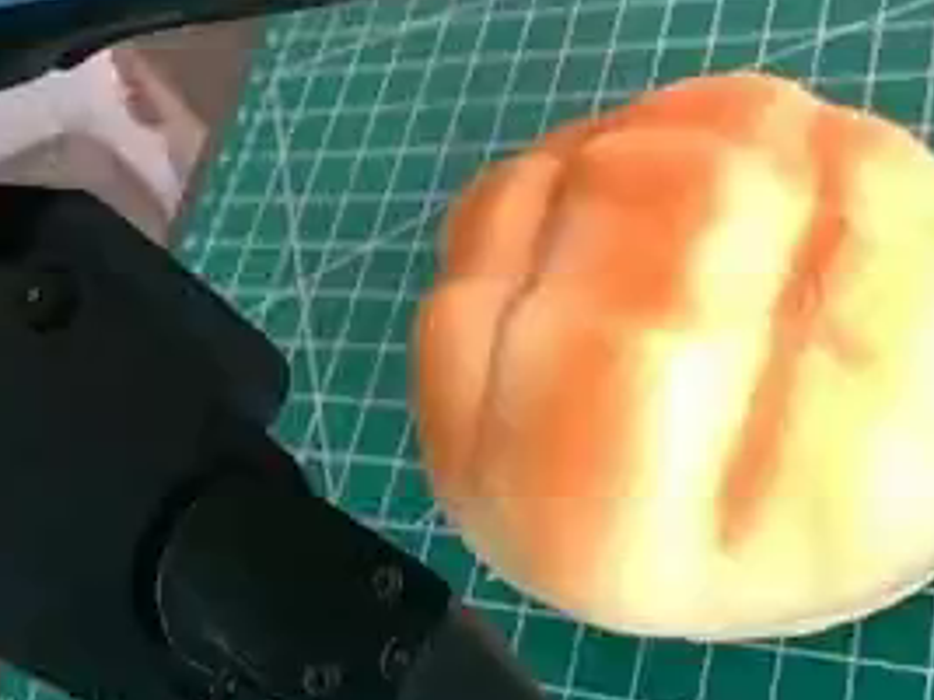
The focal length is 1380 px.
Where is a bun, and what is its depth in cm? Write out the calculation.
Pixel: (722, 351)
Opposite edges: (623, 105), (820, 633)
Apparent size = sqrt((820 - 623)**2 + (633 - 105)**2) = 564 px
Physical size ~ 6.7 cm
Distance = focal length * physical size / apparent size = 1380 * 6.7 / 564 = 16.4 cm
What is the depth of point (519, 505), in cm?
15.6
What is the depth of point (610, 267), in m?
0.159
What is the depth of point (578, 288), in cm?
15.9
